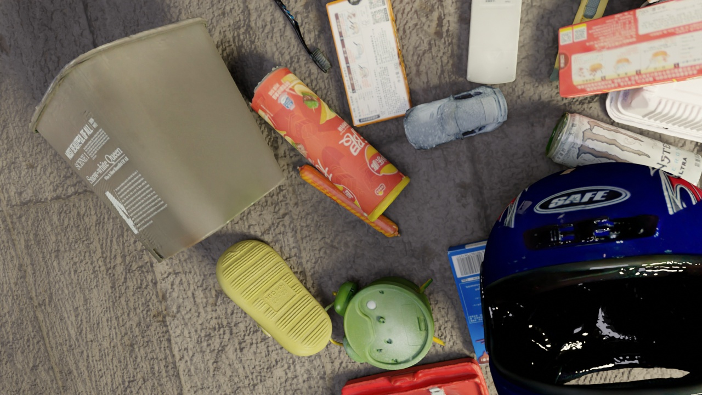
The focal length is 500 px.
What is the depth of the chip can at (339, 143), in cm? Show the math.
Edges: (262, 78), (392, 202)
Actual span across the view ≈ 22.4 cm
Apparent span = √((392 - 262)² + (202 - 78)²) = 180 px
Distance from the camera = focal length × actual span / apparent span = 500 × 22.4 / 180 = 62.2 cm
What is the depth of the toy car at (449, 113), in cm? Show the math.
Edges: (404, 132), (506, 102)
Actual span across the view ≈ 12.5 cm
Apparent span = √((506 - 404)² + (132 - 102)²) = 106 px
Distance from the camera = focal length × actual span / apparent span = 500 × 12.5 / 106 = 59.0 cm
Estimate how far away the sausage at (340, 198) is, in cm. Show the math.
Edges: (298, 167), (399, 235)
Actual span across the view ≈ 16.1 cm
Apparent span = √((399 - 298)² + (235 - 167)²) = 122 px
Distance from the camera = focal length × actual span / apparent span = 500 × 16.1 / 122 = 66.0 cm
